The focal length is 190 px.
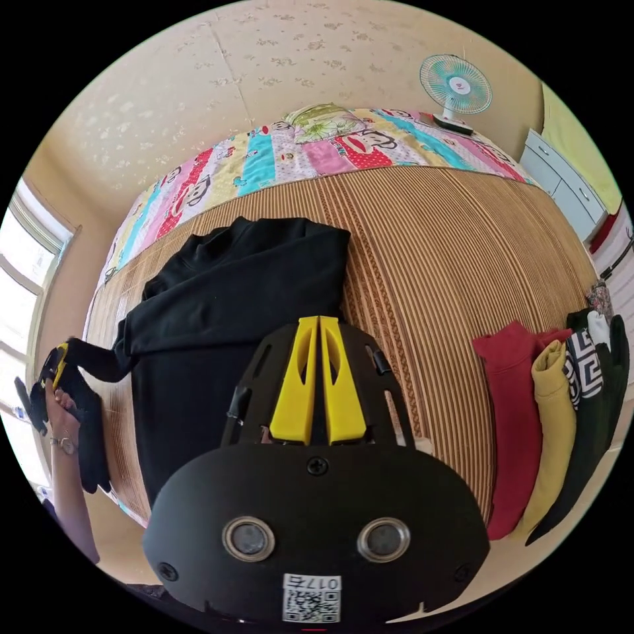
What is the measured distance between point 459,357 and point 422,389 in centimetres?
8.4

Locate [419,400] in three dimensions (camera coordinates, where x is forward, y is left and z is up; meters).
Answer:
(0.241, -0.152, -0.115)

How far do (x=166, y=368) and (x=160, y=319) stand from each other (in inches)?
4.46

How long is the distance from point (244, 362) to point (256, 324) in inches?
2.54

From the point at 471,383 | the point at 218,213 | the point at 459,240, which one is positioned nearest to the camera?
the point at 471,383

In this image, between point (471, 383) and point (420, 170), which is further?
point (420, 170)

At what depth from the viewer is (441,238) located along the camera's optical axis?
1.041 ft

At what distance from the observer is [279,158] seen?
543 millimetres

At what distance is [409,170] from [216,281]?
0.615 m

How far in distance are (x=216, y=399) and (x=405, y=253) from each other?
1.414 feet

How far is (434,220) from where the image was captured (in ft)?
1.096

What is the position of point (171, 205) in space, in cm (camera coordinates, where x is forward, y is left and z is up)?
(58.2, 67.1, 53.8)

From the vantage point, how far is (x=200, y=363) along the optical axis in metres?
0.296

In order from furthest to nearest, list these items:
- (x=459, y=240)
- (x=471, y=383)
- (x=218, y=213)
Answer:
(x=218, y=213) > (x=459, y=240) > (x=471, y=383)

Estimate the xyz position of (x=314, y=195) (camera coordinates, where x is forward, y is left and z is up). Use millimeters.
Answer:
(414, 9, 330)

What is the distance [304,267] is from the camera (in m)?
0.306

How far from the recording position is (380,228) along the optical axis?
34.8 centimetres

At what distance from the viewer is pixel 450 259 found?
0.984 feet

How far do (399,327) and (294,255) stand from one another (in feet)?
0.721

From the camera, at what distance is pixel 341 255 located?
1.016 ft

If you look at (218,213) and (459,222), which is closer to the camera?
(459,222)

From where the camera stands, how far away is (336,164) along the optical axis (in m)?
0.469
